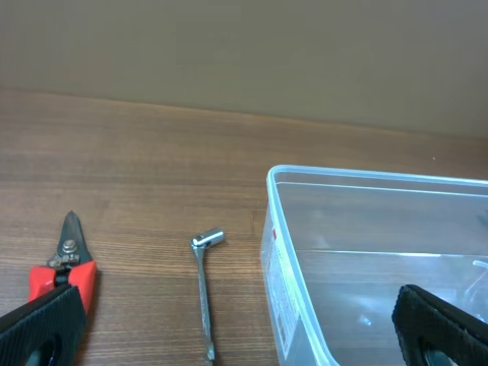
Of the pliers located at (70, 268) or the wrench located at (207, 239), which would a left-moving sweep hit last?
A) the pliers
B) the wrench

A) the pliers

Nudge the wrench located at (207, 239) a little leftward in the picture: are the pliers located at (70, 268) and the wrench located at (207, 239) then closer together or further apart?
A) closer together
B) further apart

A) closer together

